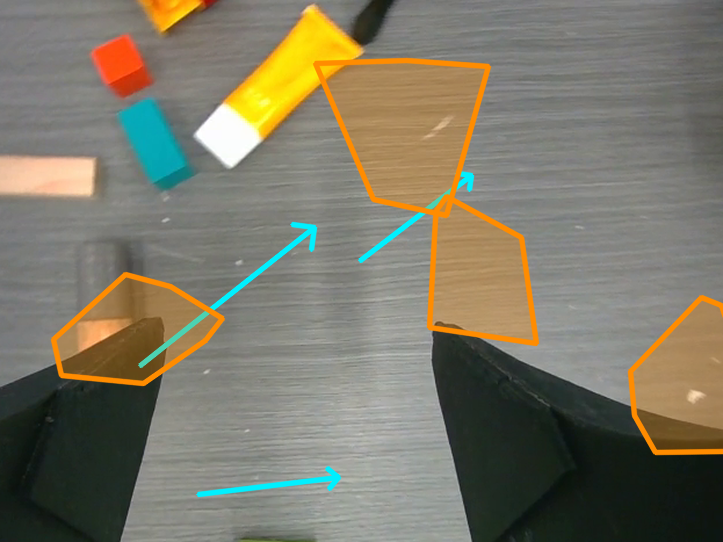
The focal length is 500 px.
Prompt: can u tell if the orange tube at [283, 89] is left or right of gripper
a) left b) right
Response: a) left

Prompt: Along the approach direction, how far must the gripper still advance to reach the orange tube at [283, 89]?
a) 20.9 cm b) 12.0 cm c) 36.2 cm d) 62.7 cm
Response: a) 20.9 cm

